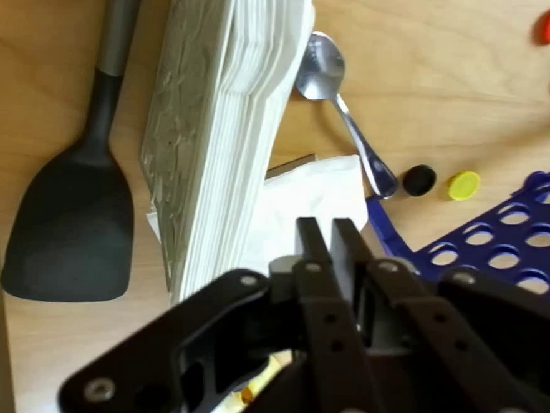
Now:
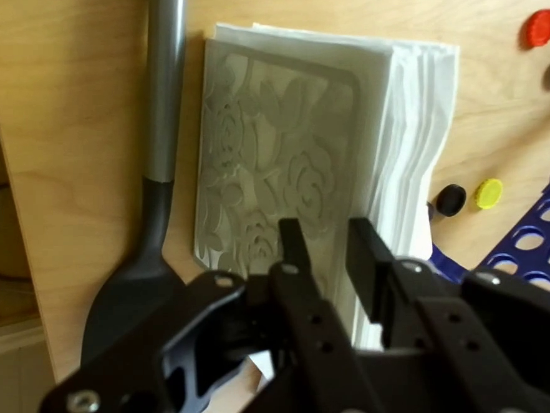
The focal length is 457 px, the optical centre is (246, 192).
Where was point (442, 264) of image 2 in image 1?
[388, 239]
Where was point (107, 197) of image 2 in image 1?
[65, 80]
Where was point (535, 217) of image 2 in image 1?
[494, 217]
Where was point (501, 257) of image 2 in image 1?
[447, 246]
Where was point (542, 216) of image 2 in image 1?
[502, 218]
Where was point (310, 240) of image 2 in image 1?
[185, 141]
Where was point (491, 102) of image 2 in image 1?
[486, 91]
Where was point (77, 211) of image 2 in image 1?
[35, 85]
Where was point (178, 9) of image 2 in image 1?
out of view
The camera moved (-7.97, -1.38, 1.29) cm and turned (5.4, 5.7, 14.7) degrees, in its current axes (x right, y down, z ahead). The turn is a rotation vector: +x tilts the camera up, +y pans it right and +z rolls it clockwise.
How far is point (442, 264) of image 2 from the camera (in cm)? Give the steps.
Same point in image 1: (388, 239)
Lens distortion: small
Without the rotation = (388, 239) rotated by (-5.4, -5.7, -14.7) degrees = (354, 249)
Disparity in x = 354 - 442 = -88 px
Pixels from centre = 354 - 246 = 108 px
Depth = (focal length · move right - pixels from centre · move ahead) / disparity = (457 · (-7.97) - 108 · 1.29) / (-88) = (-3642.29 - 139.32) / (-88) = -3781.61 / (-88) = 43.0 cm
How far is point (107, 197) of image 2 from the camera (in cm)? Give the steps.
Same point in image 1: (65, 80)
Lens distortion: small
Without the rotation = (65, 80) rotated by (-5.4, -5.7, -14.7) degrees = (-5, 177)
Disparity in x = -5 - 107 = -112 px
Pixels from centre = -5 - 246 = -251 px
Depth = (focal length · move right - pixels from centre · move ahead) / disparity = (457 · (-7.97) - (-251) · 1.29) / (-112) = (-3642.29 - (-323.79)) / (-112) = -3318.5 / (-112) = 29.6 cm
